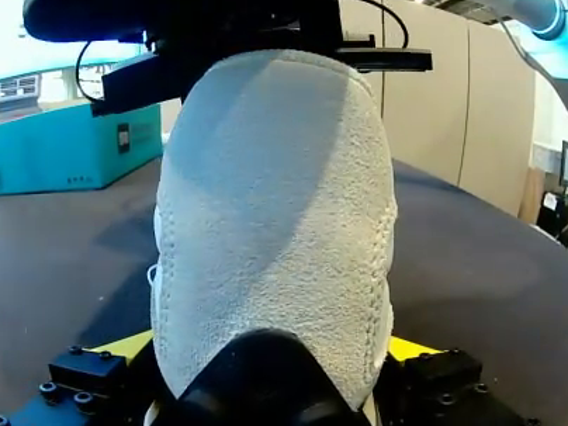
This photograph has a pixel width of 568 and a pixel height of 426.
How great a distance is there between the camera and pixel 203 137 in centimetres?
7.9

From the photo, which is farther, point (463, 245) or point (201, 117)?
point (463, 245)

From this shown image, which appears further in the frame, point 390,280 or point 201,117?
point 390,280

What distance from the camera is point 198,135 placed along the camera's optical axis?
3.12 inches

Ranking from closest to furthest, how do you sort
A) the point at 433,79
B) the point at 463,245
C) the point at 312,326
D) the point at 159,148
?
the point at 312,326 < the point at 463,245 < the point at 159,148 < the point at 433,79

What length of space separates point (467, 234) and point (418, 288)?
0.153 meters

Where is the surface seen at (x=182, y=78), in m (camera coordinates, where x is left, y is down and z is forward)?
(0.034, -0.046, 0.089)

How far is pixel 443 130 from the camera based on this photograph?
2.151m

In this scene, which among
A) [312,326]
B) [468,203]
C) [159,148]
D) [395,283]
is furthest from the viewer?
[159,148]

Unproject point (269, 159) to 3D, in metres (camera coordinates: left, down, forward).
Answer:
(0.004, -0.014, 0.078)

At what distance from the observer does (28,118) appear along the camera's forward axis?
1.124ft

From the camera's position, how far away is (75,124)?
365 mm

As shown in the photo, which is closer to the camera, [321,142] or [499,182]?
[321,142]

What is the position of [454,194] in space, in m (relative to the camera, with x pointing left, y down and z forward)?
(-0.297, -0.033, 0.456)

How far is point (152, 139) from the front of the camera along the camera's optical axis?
2.118ft

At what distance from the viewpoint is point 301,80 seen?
8.0 centimetres

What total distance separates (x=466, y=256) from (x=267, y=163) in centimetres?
24.7

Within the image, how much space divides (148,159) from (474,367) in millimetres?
686

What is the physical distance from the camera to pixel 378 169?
8.3 centimetres

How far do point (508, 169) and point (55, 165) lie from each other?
313.0 centimetres

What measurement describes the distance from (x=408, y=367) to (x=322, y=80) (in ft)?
0.300

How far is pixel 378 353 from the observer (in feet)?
0.262
